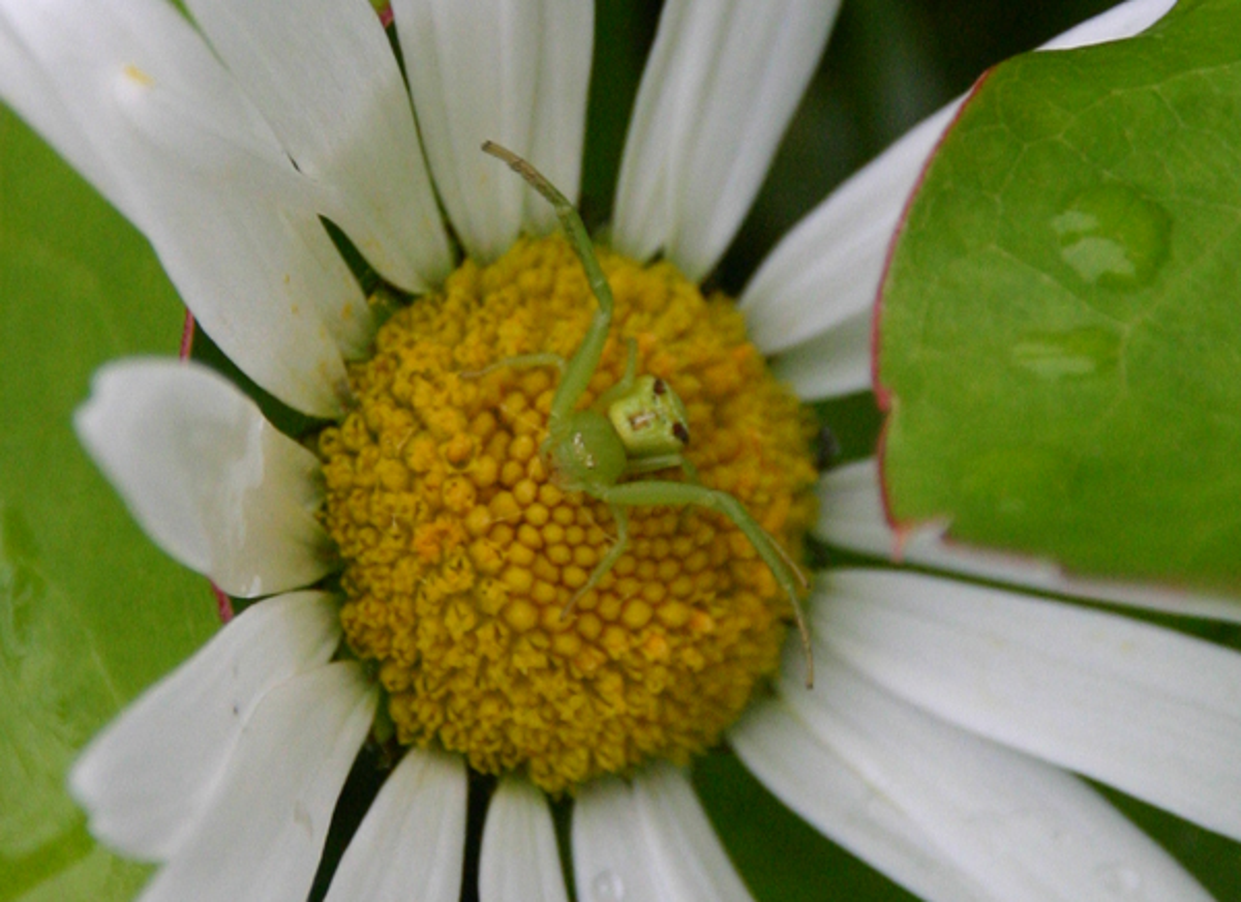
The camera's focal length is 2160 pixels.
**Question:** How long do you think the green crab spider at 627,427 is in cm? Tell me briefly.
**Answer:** The real-world length of the green crab spider at 627,427 comes to approximately 1.8cm.

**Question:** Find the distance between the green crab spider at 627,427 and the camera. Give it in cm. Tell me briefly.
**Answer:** From where the picture was taken, the green crab spider at 627,427 is about 6.4cm away.

